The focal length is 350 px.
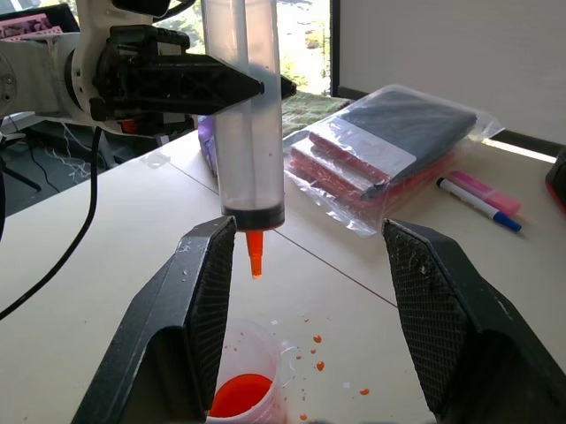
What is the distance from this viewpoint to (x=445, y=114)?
51.0cm

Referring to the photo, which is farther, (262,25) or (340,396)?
(340,396)

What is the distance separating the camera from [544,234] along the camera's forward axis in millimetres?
400

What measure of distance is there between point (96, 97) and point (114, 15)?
47 millimetres

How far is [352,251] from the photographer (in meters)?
0.415

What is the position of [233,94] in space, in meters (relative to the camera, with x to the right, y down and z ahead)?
(-0.022, -0.056, 0.171)

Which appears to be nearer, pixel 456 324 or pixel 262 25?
pixel 456 324

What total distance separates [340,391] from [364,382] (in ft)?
0.077

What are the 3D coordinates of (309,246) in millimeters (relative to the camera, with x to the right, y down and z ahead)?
(39, 45, 427)

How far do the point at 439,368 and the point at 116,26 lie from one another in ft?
0.721

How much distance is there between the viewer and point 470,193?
45.2cm

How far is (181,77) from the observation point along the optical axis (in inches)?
6.77

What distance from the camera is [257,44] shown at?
0.171 metres

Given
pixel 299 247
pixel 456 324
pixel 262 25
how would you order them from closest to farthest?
pixel 456 324 < pixel 262 25 < pixel 299 247

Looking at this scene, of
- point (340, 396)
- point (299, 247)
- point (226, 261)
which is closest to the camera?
point (226, 261)

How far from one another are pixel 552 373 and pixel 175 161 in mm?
618

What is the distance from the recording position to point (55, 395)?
1.039 feet

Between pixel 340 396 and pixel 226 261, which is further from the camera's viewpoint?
pixel 340 396

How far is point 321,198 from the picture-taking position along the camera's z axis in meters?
0.460

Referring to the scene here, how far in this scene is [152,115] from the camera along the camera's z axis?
19.8 cm

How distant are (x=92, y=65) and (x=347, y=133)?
361 mm

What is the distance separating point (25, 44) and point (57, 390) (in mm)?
293

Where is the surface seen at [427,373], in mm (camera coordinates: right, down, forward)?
(31, 34, 73)
